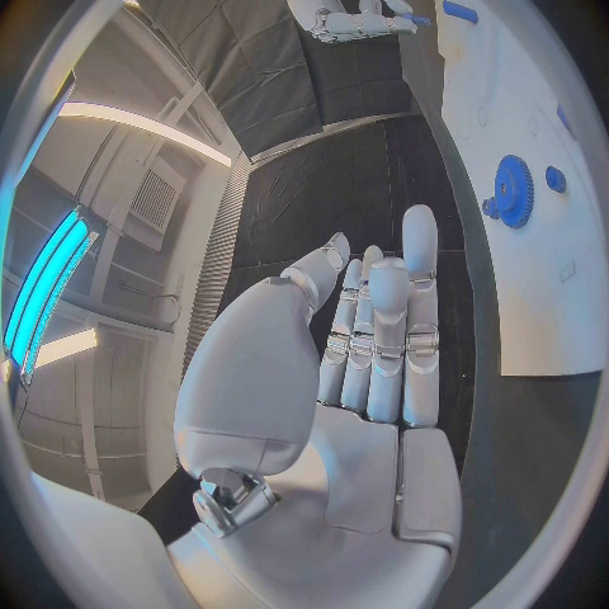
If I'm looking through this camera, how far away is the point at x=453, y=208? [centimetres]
57.7cm
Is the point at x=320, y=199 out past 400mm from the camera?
Yes
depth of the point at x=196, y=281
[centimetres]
135.1cm
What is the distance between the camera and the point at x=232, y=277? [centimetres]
112.6cm
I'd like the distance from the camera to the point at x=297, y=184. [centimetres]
103.2cm
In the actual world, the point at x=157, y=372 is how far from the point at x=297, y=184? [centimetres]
194.5cm
